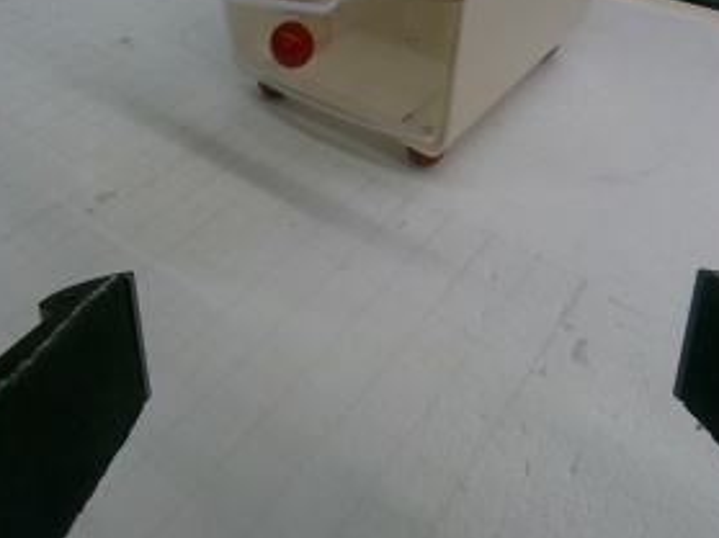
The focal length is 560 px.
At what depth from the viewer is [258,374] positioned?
0.181m

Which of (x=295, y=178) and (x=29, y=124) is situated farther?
(x=29, y=124)

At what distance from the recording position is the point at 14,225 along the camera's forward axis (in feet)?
0.739

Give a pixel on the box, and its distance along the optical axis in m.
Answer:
[472,27], 0.197 m

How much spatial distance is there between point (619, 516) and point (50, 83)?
1.071ft

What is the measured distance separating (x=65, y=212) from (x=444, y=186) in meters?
0.160

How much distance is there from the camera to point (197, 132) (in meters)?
0.269

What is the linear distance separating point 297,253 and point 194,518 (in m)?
0.101

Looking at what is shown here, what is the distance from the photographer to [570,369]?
7.22 inches

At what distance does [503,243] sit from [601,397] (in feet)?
0.231

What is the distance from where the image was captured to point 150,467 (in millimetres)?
159

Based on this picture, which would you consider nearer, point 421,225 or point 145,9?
point 421,225

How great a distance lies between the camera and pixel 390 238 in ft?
0.729

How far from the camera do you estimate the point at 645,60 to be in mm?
320

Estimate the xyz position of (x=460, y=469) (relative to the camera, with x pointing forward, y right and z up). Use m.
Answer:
(0.161, 0.029, -0.058)

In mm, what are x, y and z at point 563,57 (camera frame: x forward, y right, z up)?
(321, 116, 121)

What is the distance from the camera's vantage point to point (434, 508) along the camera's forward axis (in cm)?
15.3
